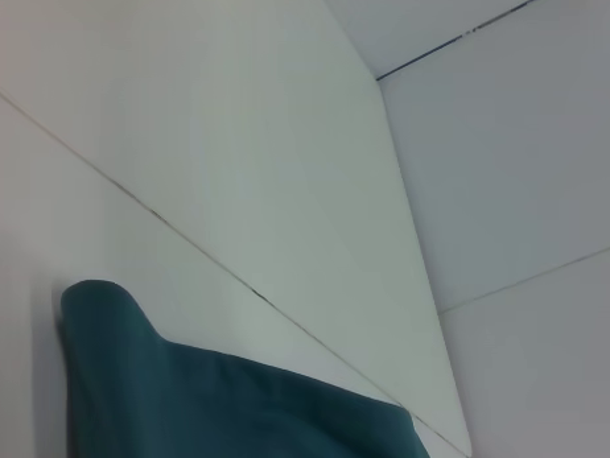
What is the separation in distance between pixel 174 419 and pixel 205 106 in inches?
10.30

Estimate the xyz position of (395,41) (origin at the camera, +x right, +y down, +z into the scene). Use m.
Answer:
(0.122, -0.254, 1.114)

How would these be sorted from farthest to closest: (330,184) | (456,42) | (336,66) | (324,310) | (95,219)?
(456,42) → (336,66) → (330,184) → (324,310) → (95,219)

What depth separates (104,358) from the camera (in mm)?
322

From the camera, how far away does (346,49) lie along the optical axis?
1068 millimetres

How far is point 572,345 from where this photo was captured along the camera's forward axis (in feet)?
2.893

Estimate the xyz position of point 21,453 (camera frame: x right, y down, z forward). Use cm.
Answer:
(-9.8, 7.8, 27.3)

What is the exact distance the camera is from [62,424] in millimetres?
297

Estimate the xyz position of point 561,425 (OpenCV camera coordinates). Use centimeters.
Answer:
(26.8, 20.6, 84.8)

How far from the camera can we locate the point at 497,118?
1049 millimetres

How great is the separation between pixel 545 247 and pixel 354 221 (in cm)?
28.1

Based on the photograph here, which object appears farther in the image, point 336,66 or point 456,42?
point 456,42

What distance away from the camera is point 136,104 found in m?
0.458

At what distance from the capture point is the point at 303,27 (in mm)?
896

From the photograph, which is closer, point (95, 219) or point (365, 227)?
point (95, 219)

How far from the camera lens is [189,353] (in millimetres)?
386

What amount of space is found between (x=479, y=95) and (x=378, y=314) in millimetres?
448

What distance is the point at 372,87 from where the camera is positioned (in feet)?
3.698

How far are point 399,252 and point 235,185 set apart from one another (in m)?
0.403

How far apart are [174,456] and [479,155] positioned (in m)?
0.782

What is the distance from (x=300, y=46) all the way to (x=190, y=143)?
1.236 ft

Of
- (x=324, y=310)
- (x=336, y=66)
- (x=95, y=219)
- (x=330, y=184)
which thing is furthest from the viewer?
(x=336, y=66)

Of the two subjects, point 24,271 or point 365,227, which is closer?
point 24,271
